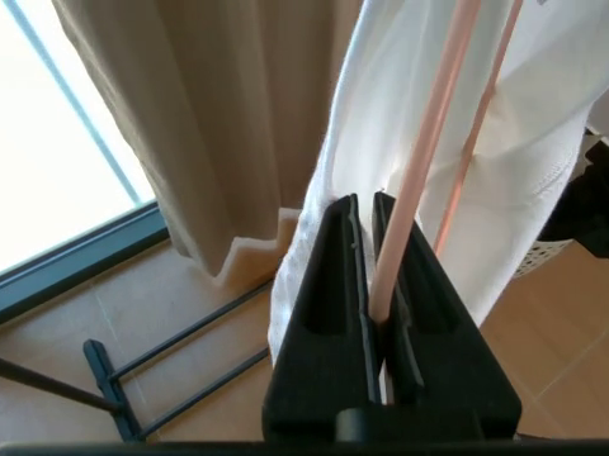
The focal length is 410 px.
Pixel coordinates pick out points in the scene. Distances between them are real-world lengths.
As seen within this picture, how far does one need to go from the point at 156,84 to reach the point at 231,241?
588mm

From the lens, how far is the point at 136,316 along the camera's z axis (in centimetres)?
117.6

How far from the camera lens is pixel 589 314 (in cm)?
116.0

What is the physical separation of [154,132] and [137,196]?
1.900 ft

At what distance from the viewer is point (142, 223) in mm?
1269

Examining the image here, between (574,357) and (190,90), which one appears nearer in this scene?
(190,90)

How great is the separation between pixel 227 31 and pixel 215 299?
2.491ft

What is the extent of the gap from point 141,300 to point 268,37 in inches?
32.74

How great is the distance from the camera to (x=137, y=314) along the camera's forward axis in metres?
1.18

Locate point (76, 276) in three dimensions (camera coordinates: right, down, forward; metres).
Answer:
(-0.640, 0.138, 1.208)

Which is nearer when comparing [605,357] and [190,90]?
[190,90]

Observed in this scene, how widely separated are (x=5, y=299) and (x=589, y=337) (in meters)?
1.62

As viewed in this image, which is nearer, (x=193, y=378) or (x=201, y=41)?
(x=201, y=41)

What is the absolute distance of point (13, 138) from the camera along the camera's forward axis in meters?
0.89

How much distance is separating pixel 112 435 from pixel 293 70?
0.95 metres

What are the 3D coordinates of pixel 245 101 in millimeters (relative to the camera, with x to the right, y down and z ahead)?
(-107, -234, 772)

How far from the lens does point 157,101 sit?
677mm

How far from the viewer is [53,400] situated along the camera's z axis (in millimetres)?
1085

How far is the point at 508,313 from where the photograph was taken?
1168 mm

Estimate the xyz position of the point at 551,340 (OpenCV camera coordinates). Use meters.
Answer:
(0.706, 0.321, 1.124)

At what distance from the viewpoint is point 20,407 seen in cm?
108.2
